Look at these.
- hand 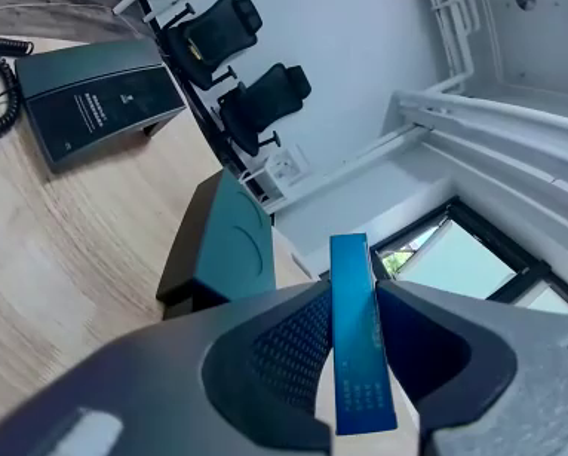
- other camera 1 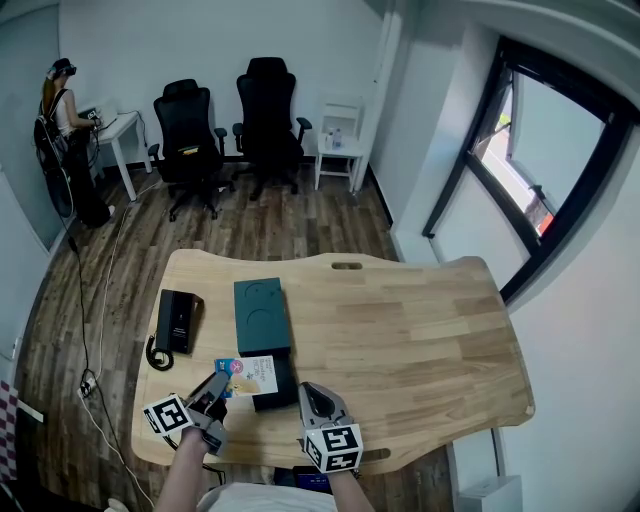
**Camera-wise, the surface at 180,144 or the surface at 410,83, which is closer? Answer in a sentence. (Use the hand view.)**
Comparing the surface at 180,144 and the surface at 410,83, the smaller distance from the camera belongs to the surface at 180,144.

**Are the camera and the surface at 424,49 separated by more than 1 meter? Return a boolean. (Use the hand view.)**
true

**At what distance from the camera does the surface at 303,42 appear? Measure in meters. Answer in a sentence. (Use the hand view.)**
The scene depth at the surface at 303,42 is 1.7 meters.

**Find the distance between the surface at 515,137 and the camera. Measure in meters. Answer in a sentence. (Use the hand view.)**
By my estimate, the surface at 515,137 is 0.8 meters from the camera.

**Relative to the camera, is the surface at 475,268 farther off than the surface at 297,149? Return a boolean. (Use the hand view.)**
false

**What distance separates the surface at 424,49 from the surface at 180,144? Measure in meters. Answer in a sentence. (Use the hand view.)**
The surface at 424,49 and the surface at 180,144 are 2.8 meters apart.

